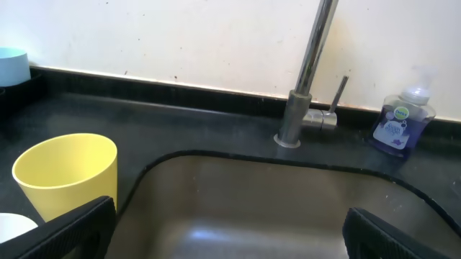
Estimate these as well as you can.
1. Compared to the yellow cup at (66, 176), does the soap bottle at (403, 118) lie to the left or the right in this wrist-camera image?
Right
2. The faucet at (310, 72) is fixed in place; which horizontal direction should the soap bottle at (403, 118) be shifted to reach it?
Left
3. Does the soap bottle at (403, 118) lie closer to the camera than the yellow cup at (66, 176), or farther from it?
Farther
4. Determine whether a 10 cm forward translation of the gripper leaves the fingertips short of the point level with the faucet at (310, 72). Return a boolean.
True
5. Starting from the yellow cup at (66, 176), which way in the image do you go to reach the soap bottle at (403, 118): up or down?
Up
